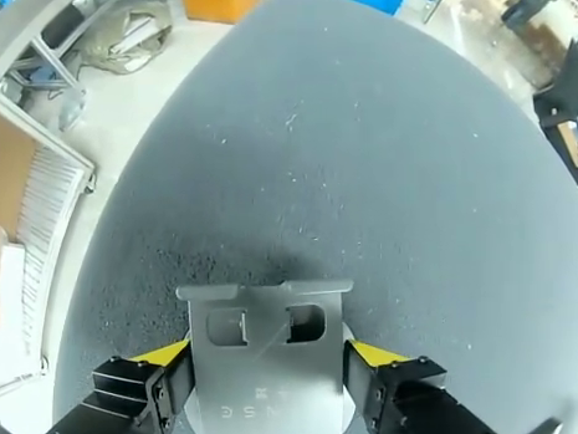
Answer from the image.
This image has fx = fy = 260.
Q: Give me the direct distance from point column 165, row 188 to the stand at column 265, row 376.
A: Roughly 0.097 m
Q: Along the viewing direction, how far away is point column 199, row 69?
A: Roughly 0.139 m
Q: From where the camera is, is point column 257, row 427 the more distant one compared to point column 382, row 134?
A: Nope
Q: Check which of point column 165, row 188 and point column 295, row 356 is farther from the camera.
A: Point column 165, row 188
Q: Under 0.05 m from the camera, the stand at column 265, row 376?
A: Nope
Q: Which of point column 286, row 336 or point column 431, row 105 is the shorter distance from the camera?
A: Point column 286, row 336
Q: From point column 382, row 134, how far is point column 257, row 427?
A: Roughly 0.160 m
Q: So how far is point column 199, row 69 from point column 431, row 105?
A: Roughly 0.157 m
